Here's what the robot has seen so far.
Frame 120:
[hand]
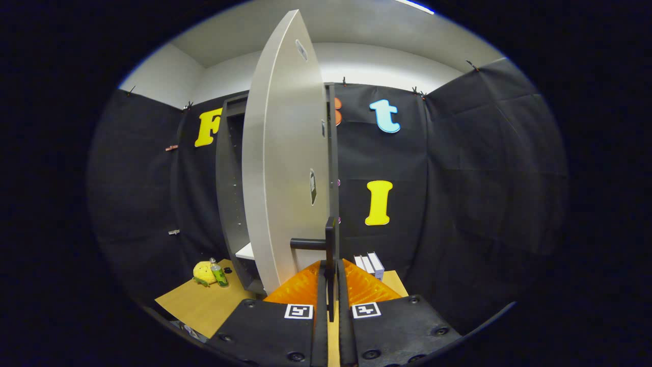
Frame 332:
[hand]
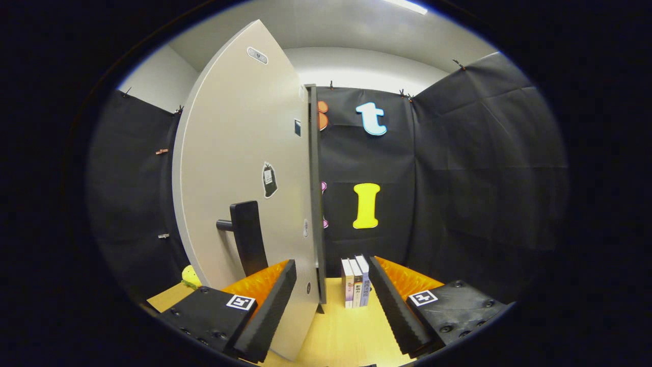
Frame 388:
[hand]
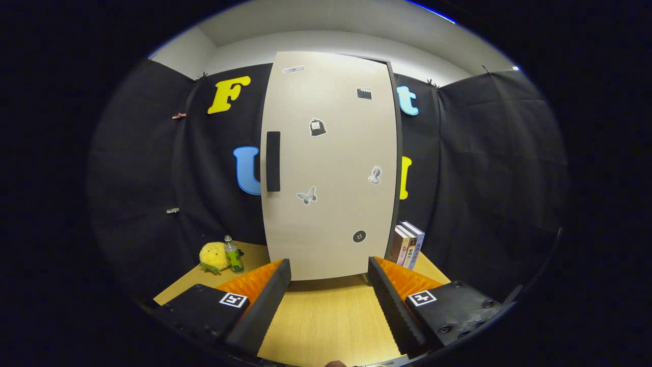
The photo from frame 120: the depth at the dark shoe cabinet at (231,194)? 50.6 cm.
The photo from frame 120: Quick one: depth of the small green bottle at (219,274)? Roughly 54.2 cm.
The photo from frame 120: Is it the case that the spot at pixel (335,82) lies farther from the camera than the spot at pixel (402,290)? Yes.
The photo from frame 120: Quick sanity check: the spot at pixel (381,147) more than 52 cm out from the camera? Yes.
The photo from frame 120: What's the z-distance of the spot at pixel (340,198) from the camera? Maybe 90.2 cm.
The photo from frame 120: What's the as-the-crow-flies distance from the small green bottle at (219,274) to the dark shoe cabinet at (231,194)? Close to 46.3 cm.
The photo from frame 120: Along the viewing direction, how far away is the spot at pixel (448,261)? It's about 70.6 cm away.
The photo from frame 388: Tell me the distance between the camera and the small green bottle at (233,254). It's 50.3 cm away.
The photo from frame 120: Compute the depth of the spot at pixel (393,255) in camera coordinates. I'd estimate 94.9 cm.
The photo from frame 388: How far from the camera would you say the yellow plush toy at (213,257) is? 48.3 cm.
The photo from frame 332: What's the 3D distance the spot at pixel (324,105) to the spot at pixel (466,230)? They're about 110.9 cm apart.
